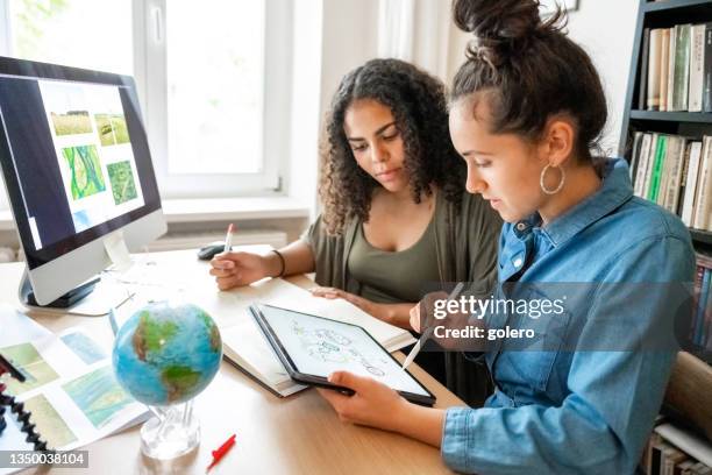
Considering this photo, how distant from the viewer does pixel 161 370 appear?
542 millimetres

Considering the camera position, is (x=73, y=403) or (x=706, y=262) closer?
(x=73, y=403)

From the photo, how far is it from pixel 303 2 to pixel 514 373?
1.83 metres

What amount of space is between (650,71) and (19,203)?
1367 millimetres

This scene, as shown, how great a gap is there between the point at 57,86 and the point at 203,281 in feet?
1.68

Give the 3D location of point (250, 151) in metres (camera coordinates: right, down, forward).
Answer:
(-0.47, -0.38, 2.33)

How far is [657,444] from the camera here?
1.18 metres

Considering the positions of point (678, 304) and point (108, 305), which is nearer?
point (678, 304)

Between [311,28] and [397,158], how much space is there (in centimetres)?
110

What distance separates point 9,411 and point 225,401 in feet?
0.86

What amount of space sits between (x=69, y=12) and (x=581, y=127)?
1.90 metres

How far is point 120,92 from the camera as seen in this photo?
1.16 meters

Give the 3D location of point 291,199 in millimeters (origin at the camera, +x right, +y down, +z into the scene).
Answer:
(-286, -167, 2309)

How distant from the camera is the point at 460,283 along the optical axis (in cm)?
121

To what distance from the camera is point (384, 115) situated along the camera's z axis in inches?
48.9

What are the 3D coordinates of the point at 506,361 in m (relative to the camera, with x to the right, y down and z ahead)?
(0.24, 0.20, 0.85)

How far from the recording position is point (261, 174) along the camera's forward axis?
2.35 meters

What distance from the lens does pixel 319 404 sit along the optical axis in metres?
0.72

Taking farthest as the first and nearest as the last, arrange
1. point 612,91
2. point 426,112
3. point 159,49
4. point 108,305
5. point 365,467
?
point 159,49
point 612,91
point 426,112
point 108,305
point 365,467

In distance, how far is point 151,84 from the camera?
205 centimetres

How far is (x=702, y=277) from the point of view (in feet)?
3.97

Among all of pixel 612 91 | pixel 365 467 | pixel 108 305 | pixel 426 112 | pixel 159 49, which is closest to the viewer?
pixel 365 467

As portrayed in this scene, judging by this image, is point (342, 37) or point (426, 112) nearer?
point (426, 112)
